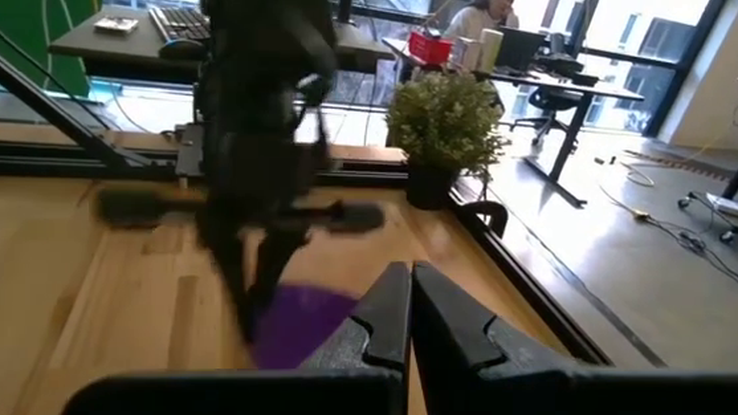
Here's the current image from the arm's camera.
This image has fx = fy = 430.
[request] The point at (512, 175) vs the point at (96, 9): how much deeper into the scene is the first (m)?
[reply] 0.90
[request] Where along the depth axis is the point at (388, 190), counting from the camera (m)?
[reply] 0.74
[request] Compute the depth of the point at (688, 141) in camera coordinates. Use m.
[reply] 4.88
[request] How far away does the point at (673, 253) sit from the point where this was shot (m)?
[reply] 2.63
[request] distance from camera to the point at (248, 194) (m)?
[reply] 0.26
[request] how far is it the point at (248, 194) to the point at (673, 253)
Use m.
[reply] 3.09
[request] Camera-to-point at (459, 23) range (m)?
[reply] 2.78
[request] Find the real distance, not the image one, between the point at (688, 141) and the point at (96, 9). Use m.
[reply] 5.81
